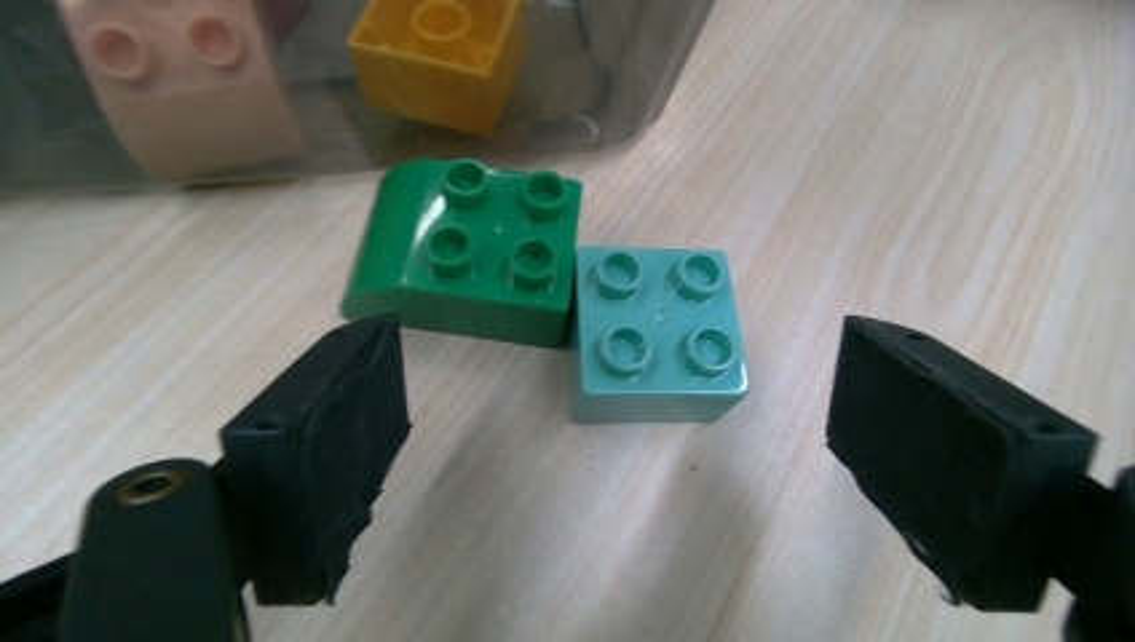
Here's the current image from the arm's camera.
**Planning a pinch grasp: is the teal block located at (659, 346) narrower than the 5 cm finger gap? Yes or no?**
Yes.

